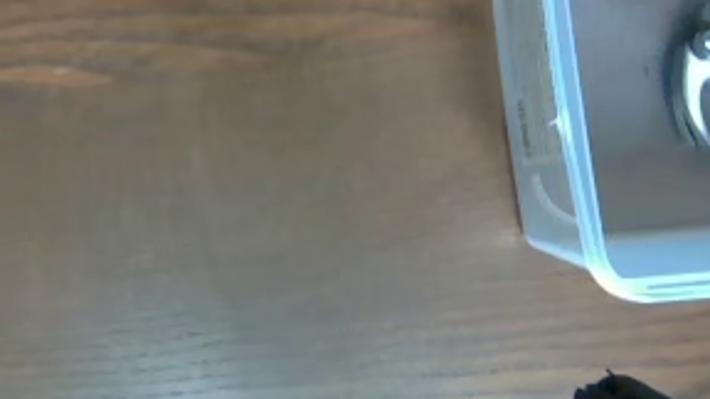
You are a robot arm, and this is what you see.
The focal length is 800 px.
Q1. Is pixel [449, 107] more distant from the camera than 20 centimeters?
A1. yes

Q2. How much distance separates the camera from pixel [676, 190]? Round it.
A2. I'd say 42 centimeters.

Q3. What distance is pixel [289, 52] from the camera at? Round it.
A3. The camera is 39 centimeters from pixel [289, 52].

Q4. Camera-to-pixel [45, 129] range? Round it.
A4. Pixel [45, 129] sits about 37 centimeters away.

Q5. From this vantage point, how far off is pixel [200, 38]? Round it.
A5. 39 centimeters from the camera.

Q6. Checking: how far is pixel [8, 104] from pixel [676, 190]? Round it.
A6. They're about 33 centimeters apart.

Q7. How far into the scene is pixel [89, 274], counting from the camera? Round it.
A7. Somewhere near 38 centimeters.

